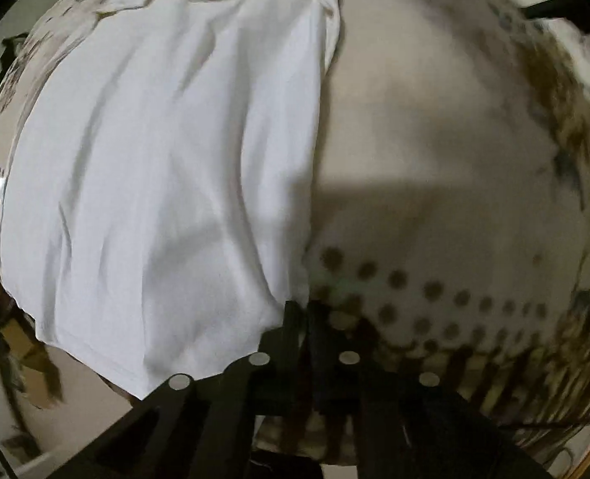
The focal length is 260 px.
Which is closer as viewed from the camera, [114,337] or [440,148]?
[440,148]

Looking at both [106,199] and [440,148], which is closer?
[440,148]

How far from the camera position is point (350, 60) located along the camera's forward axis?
0.10 metres

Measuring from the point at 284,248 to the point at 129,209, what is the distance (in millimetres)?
96

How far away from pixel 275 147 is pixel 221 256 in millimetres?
57

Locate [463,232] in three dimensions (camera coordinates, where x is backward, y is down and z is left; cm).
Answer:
(-10.1, -0.3, -7.9)

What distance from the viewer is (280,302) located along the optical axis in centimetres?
11.2

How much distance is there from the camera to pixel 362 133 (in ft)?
0.35

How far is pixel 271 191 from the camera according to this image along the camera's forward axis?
112 millimetres

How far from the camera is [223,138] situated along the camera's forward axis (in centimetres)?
11.0

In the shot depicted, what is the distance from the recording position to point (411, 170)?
103mm

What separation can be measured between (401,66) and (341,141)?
0.05 m

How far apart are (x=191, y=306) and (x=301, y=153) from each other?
0.09 meters

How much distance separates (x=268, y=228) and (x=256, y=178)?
2.4 centimetres

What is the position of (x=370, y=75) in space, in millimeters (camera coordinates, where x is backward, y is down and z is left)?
(-101, -79, -36)

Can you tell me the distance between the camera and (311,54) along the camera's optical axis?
9.9 cm

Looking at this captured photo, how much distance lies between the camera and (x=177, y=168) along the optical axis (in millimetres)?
113

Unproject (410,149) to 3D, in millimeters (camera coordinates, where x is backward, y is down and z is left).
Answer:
(-102, -41, -52)

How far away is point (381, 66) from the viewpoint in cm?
9.9

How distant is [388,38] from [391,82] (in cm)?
3.2
